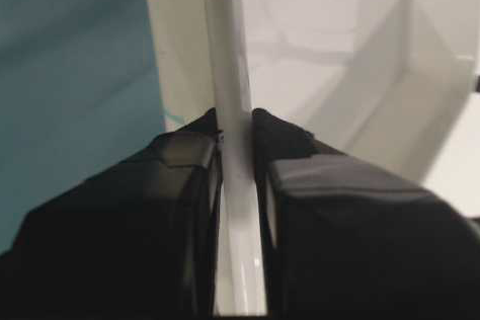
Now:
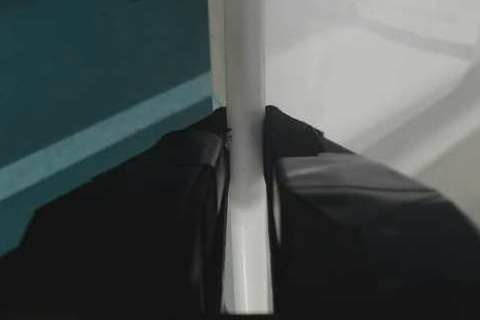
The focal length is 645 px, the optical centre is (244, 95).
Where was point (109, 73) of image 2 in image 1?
out of view
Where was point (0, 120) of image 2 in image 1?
out of view
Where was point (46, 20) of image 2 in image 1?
out of view
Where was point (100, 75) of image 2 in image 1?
out of view
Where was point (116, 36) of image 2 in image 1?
out of view
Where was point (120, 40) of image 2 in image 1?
out of view
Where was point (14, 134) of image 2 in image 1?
out of view
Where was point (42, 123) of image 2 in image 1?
out of view
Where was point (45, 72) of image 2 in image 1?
out of view
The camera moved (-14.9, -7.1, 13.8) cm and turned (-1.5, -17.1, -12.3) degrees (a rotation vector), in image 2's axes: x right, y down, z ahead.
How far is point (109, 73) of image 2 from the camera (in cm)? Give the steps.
Same point in image 1: out of view, so can't triangulate
Depth by eye: about 23.0 cm
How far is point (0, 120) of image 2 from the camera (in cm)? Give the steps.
Same point in image 1: out of view, so can't triangulate
Depth by eye: about 20.9 cm
